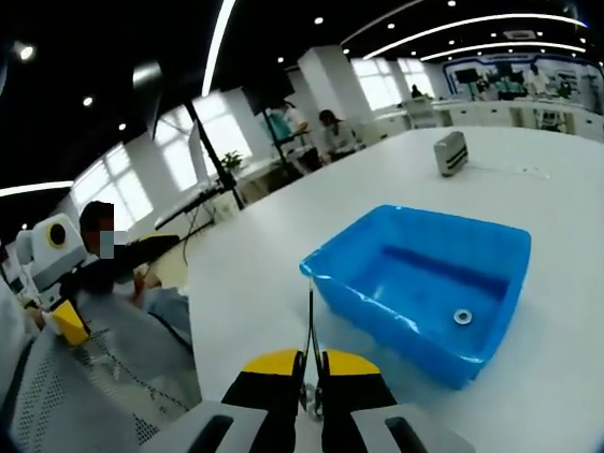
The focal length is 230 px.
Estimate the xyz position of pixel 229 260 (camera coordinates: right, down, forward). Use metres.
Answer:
(-0.136, 0.062, 0.406)

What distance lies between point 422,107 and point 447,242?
2932mm

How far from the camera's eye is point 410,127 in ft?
8.779

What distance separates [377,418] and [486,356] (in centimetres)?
6.5

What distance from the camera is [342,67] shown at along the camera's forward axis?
349.1 cm

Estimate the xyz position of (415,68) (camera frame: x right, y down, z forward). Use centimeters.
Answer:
(322.5, -472.2, 481.7)

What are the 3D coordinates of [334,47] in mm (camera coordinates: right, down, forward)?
(585, -3465, 3329)

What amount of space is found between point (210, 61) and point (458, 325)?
11.842ft

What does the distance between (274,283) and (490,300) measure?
0.243 meters

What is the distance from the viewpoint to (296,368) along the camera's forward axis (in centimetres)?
7.7

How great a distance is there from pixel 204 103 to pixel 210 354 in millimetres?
4689

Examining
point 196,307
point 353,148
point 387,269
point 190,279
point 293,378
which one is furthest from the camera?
point 353,148

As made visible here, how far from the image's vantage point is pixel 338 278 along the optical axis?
0.708ft

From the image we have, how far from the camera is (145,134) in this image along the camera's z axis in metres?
3.314

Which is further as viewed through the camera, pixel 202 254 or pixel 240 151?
pixel 240 151

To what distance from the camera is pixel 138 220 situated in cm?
355.6

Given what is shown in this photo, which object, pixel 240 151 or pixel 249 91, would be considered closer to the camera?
pixel 249 91

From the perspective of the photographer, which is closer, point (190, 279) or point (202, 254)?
point (190, 279)

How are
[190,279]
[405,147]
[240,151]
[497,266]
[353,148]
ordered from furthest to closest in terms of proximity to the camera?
[240,151], [353,148], [405,147], [190,279], [497,266]

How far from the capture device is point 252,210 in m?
0.672

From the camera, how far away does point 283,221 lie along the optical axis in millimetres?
478

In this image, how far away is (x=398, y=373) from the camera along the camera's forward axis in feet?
0.400

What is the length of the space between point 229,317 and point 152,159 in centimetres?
446.8
